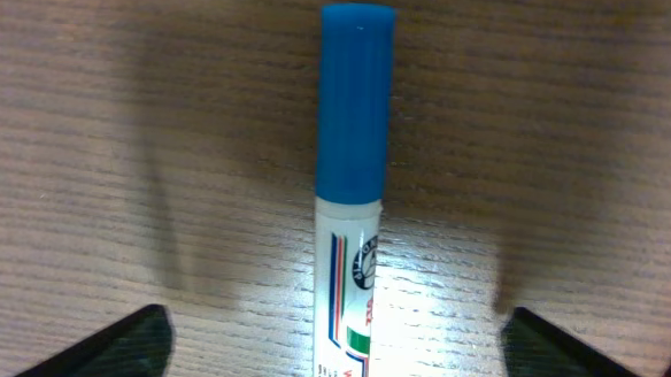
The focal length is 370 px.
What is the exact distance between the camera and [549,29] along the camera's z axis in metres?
0.078

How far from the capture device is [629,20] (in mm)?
77

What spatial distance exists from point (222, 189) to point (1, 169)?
0.058 metres

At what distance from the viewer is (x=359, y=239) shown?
0.262 ft

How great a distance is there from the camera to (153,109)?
0.088m

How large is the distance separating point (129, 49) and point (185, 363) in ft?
0.293

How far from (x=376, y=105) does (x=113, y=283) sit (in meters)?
0.089

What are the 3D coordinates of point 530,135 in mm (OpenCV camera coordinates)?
(44, -12, 85)

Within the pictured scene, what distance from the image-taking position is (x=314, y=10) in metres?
0.080

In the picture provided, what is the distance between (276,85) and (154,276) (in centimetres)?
6.3

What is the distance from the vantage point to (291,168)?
0.091m

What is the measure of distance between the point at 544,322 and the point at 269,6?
9.3 cm

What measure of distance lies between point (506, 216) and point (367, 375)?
5.3 centimetres

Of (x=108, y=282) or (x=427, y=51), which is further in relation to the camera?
(x=108, y=282)

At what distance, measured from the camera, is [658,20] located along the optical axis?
7.7cm

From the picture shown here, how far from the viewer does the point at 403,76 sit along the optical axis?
8.3 cm

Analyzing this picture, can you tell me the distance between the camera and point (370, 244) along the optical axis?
0.268 feet

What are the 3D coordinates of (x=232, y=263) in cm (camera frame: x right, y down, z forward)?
(-2.8, 2.0, 10.0)

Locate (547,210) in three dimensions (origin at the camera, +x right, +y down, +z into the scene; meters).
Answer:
(0.051, 0.005, 0.090)
